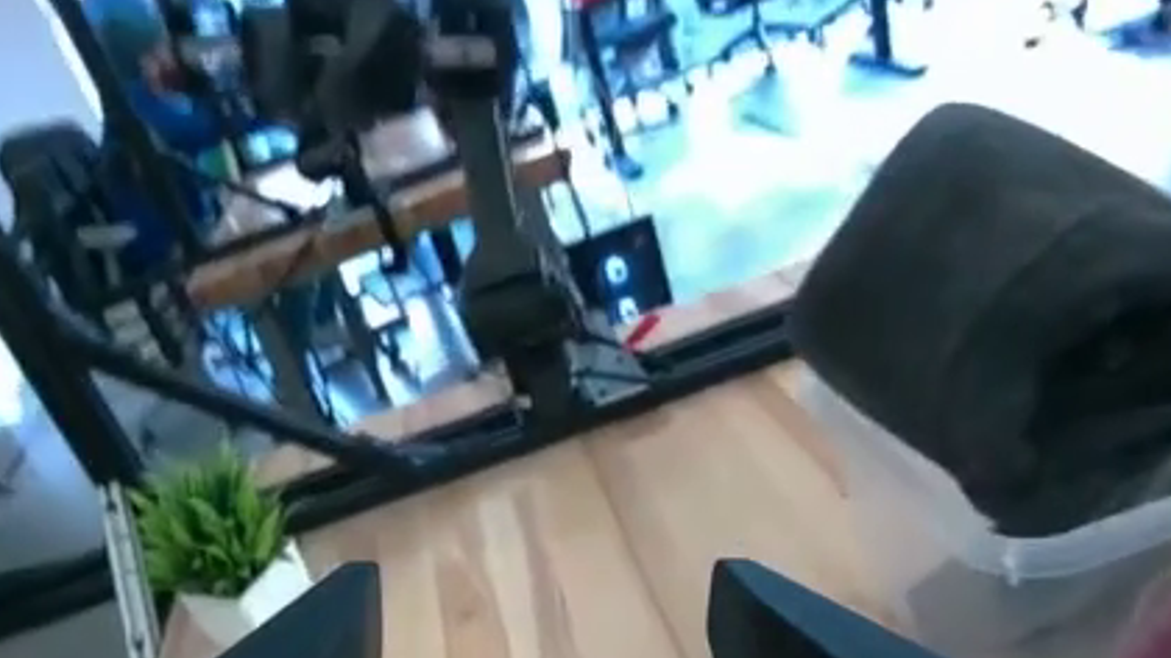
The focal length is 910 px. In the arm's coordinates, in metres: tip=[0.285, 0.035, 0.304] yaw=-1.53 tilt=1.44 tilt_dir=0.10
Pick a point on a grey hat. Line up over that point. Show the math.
Grey hat: at (1099, 291)
Spot straight below the gripper: below the picture
Offset right in the picture ~ 0.208 m
Offset up in the picture ~ 0.269 m
Picture right, in the arm's axes = (cos(yaw), sin(yaw)) = (cos(-1.53), sin(-1.53)) = (0.041, -0.999)
Picture up, in the arm's axes = (-sin(yaw), cos(yaw)) = (0.999, 0.041)
Move = offset right * picture right + offset up * picture up = 0.208 * (0.041, -0.999) + 0.269 * (0.999, 0.041) = (0.277, -0.197) m
Goal = tip + move = (0.285, 0.035) + (0.277, -0.197) = (0.562, -0.162) m
Length of the move = sqrt(0.277**2 + (-0.197)**2) = 0.340 m
Lined up before moving (within 0.02 m)? 0.340 >= 0.02, so no
